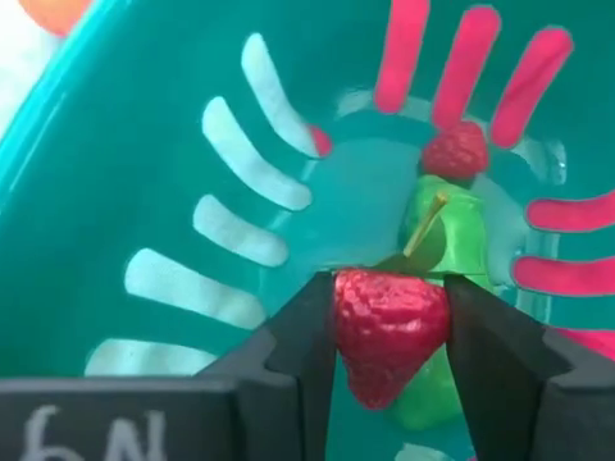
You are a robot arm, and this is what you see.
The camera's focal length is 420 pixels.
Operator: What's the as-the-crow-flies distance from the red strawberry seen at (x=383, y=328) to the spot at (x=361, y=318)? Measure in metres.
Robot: roughly 0.006 metres
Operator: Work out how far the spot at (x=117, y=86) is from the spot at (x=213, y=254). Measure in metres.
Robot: roughly 0.077 metres
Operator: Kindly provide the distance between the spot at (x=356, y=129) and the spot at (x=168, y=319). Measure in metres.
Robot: roughly 0.109 metres
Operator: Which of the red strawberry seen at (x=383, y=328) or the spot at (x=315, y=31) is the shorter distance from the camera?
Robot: the red strawberry seen at (x=383, y=328)
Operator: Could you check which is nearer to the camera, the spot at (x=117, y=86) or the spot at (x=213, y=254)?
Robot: the spot at (x=117, y=86)
